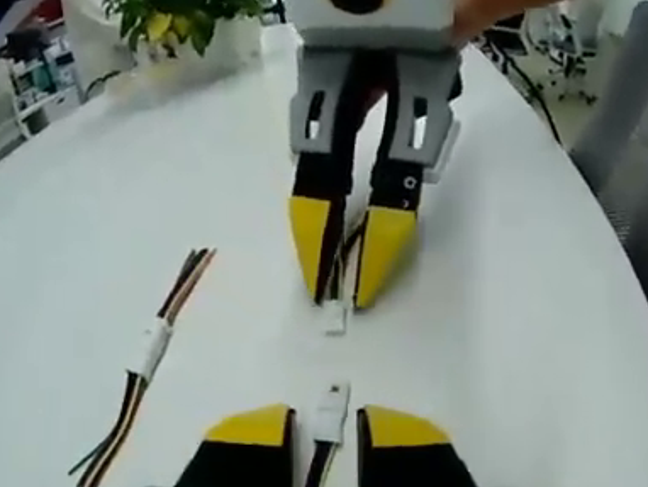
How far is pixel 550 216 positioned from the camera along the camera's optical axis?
0.201 meters

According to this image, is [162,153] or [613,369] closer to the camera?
[613,369]

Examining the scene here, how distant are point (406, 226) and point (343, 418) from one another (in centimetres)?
8.5

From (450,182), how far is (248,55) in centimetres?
57.7

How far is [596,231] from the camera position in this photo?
0.183 meters

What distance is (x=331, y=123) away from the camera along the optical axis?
0.545ft

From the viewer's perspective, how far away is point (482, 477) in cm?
9.9

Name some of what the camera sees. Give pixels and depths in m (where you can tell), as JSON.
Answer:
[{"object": "white table", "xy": [46, 262], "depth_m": 0.240}, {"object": "spare cable", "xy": [156, 352]}]

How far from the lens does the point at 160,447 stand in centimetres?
12.2

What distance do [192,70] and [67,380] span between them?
642 millimetres

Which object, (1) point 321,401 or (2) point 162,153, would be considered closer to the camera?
(1) point 321,401

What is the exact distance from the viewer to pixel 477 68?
0.499 meters

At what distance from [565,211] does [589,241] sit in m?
0.032

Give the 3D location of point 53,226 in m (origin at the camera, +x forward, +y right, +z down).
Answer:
(0.286, -0.273, -0.016)

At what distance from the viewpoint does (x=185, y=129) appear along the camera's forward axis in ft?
1.375

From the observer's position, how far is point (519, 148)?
0.899ft

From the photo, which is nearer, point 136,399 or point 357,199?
point 136,399

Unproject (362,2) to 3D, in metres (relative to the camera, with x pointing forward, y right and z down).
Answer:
(0.124, 0.015, -0.100)
